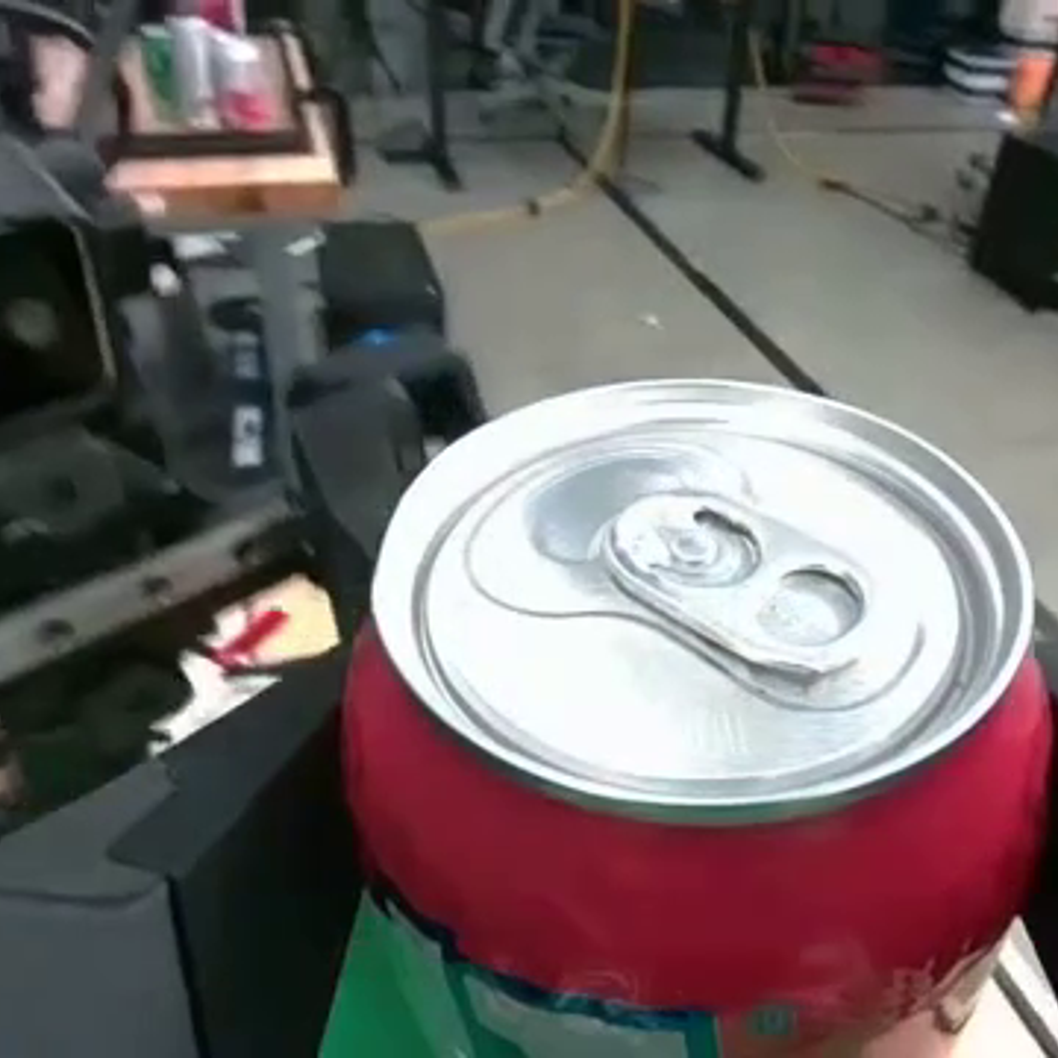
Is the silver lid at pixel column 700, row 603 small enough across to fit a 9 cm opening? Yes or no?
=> Yes.
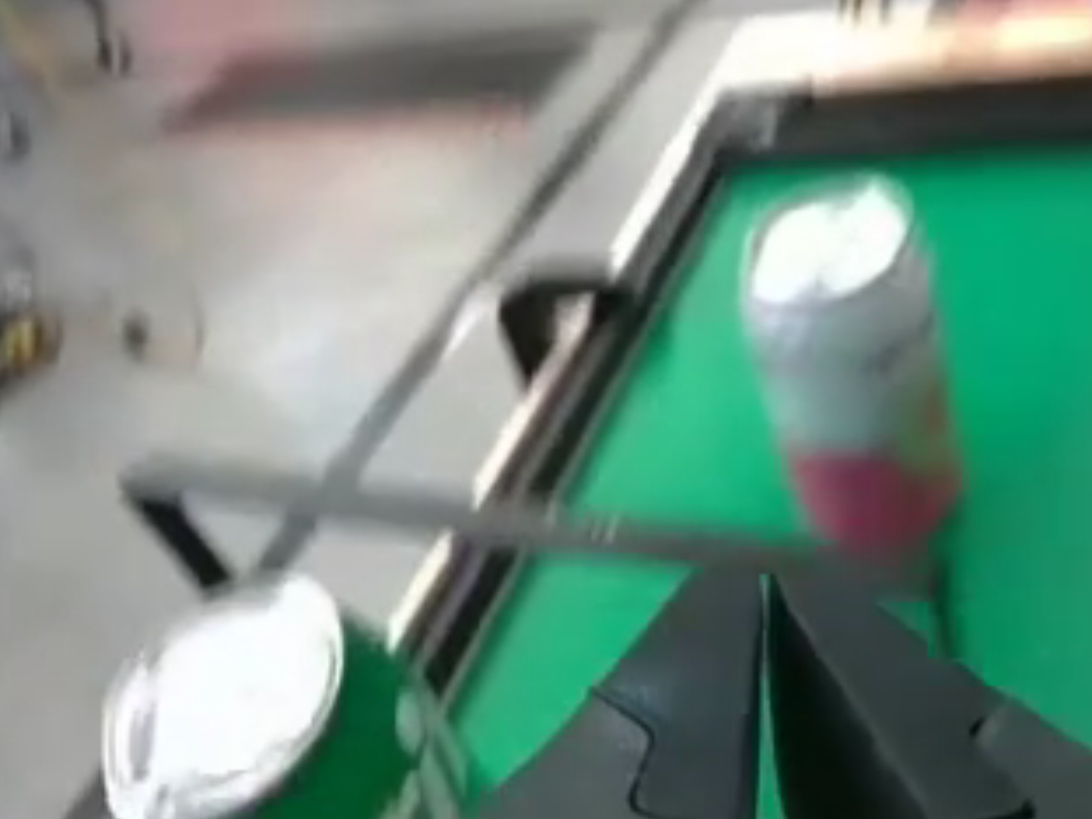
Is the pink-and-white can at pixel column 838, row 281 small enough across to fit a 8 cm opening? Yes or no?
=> Yes.
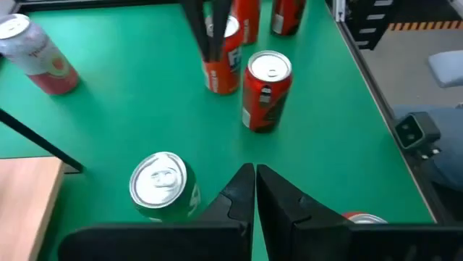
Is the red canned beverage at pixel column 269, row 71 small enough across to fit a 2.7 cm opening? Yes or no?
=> No.
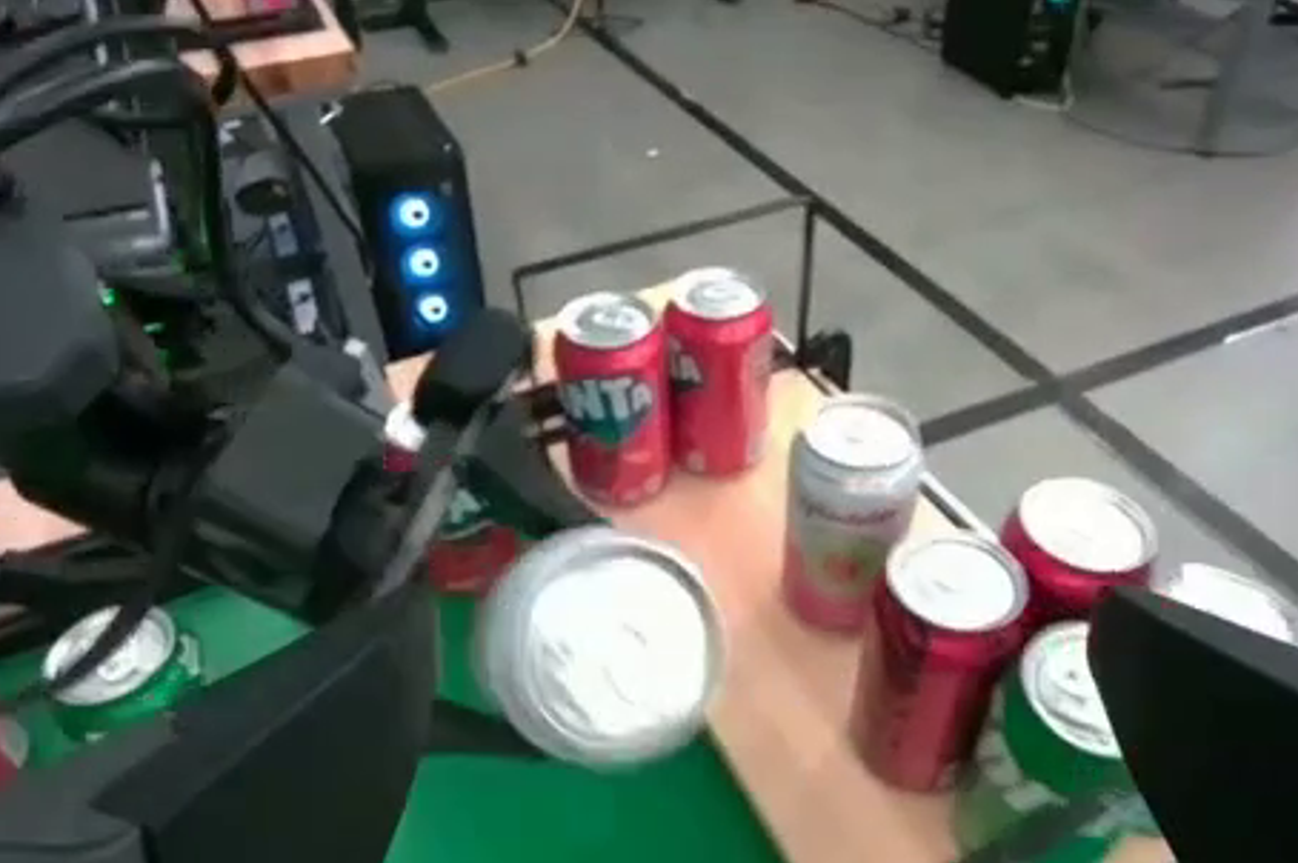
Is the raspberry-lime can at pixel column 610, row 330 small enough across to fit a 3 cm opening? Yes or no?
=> No.
